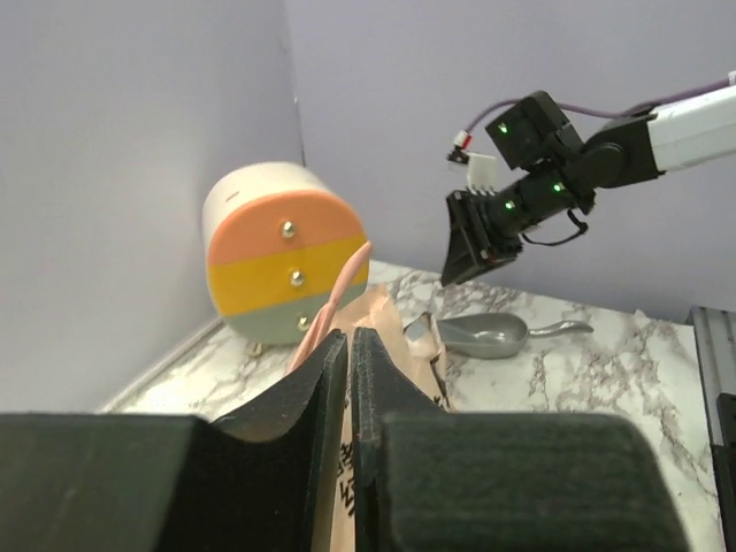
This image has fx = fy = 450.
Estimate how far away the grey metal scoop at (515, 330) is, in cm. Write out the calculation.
Physical size ≈ 5.9 cm
Edges: (515, 315), (515, 353)
Size in pixels = 353 - 315 = 38 px
Depth = focal length × physical size / size in pixels = 450 × 5.9 / 38 = 69.9 cm
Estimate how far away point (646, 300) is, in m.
0.77
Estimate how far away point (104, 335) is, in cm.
61.6
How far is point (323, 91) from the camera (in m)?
0.85
